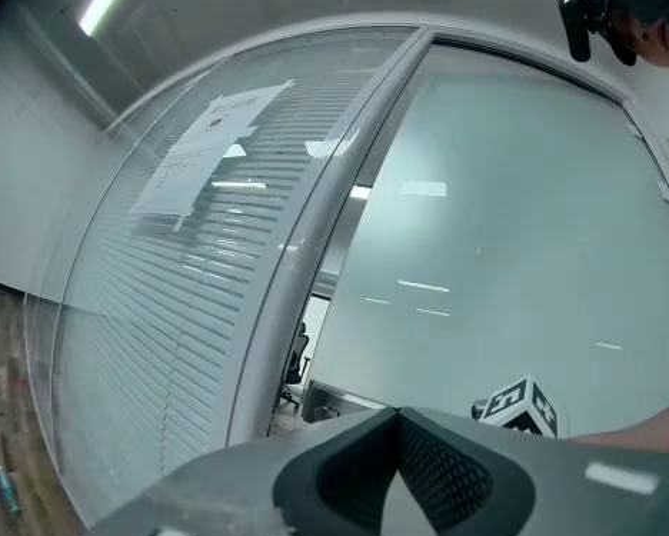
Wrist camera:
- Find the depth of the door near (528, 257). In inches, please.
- I'd estimate 12.2in.
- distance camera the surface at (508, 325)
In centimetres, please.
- It's about 28.2cm away.
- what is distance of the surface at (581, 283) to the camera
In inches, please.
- 10.0in from the camera.
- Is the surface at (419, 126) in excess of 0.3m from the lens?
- yes
